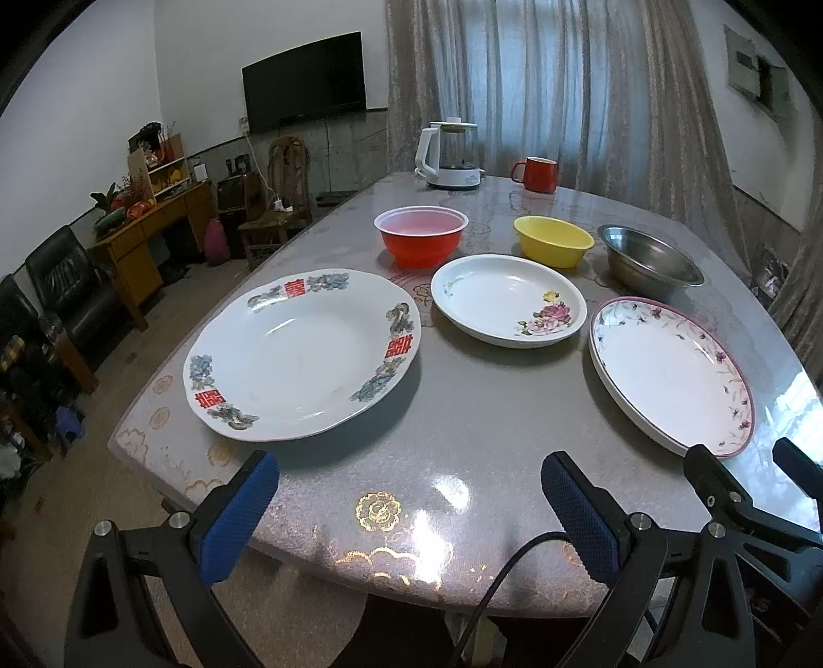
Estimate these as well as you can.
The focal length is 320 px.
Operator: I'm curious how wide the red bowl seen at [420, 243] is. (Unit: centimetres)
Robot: ~9.2 cm
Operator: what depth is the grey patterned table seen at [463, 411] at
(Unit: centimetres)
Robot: ~22.1 cm
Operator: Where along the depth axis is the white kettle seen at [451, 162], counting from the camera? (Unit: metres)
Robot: ~0.630 m
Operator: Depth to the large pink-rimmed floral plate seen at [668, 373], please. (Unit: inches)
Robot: ~9.0 in
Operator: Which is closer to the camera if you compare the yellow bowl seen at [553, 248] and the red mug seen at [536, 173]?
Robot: the yellow bowl
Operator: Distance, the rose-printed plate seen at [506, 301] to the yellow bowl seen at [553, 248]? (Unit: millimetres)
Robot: ~115 mm
